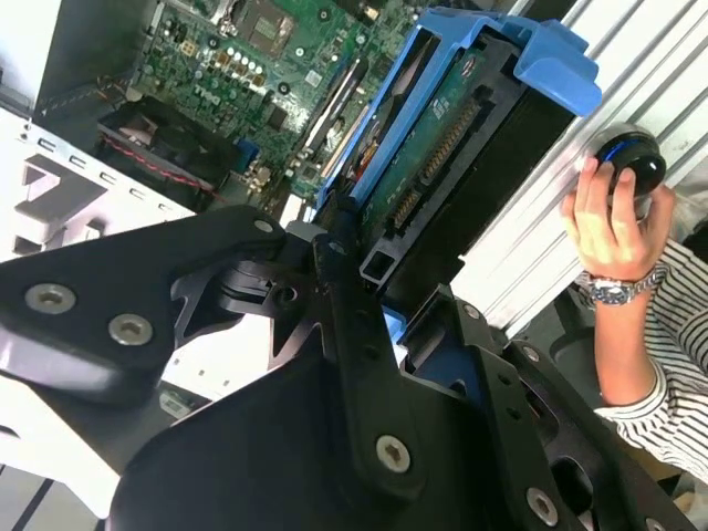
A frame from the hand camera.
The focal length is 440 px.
distance from camera to the spot at pixel (321,254) (inches):
4.4
deeper of the spot at pixel (387,387) and the spot at pixel (69,23):
spot at pixel (69,23)
the spot at pixel (147,113) compared to the spot at pixel (514,55), nearer:
spot at pixel (514,55)
depth order the spot at pixel (436,438) vs the spot at pixel (293,68) - farther:
spot at pixel (293,68)
Euclidean the spot at pixel (147,113)–the spot at pixel (293,68) (inches):
5.5
range the spot at pixel (514,55) to the spot at pixel (69,23) (inches):
12.2
